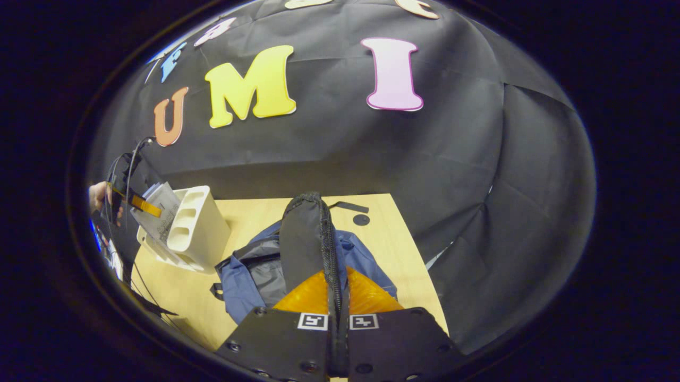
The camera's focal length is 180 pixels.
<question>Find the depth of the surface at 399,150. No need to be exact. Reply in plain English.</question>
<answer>Along the camera's viewing axis, the surface at 399,150 is 54 centimetres out.</answer>
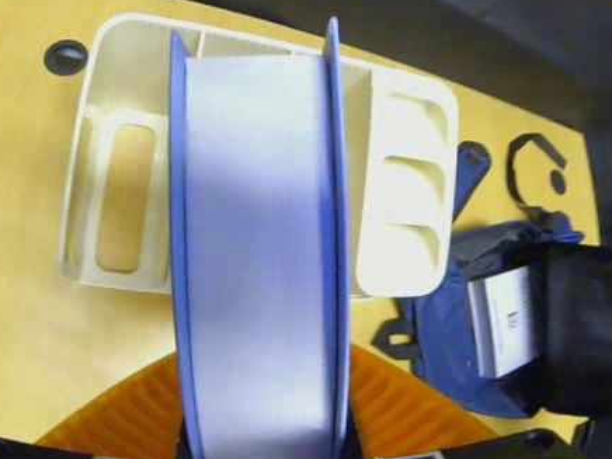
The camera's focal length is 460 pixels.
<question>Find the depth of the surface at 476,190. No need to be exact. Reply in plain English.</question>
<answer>Along the camera's viewing axis, the surface at 476,190 is 63 centimetres out.</answer>
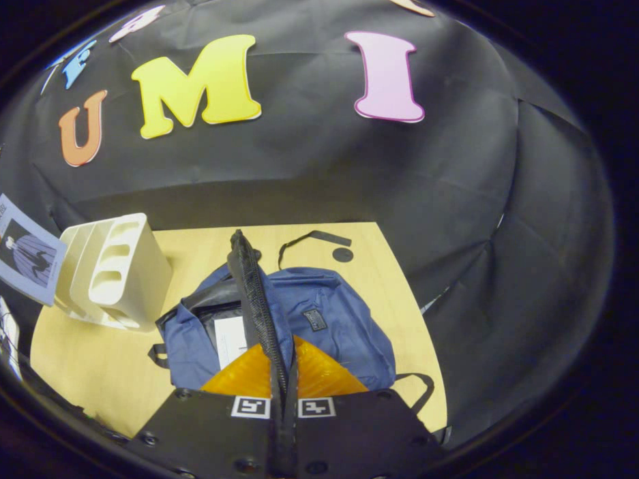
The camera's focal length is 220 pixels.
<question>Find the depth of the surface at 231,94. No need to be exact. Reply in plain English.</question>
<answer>Along the camera's viewing axis, the surface at 231,94 is 41 centimetres out.</answer>
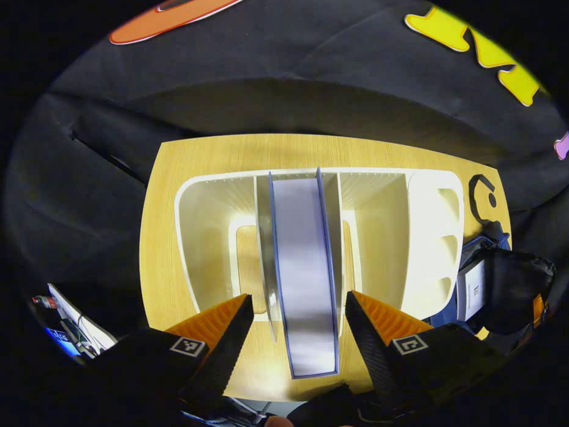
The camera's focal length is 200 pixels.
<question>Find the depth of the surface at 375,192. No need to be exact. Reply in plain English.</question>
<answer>Along the camera's viewing axis, the surface at 375,192 is 23 centimetres out.</answer>
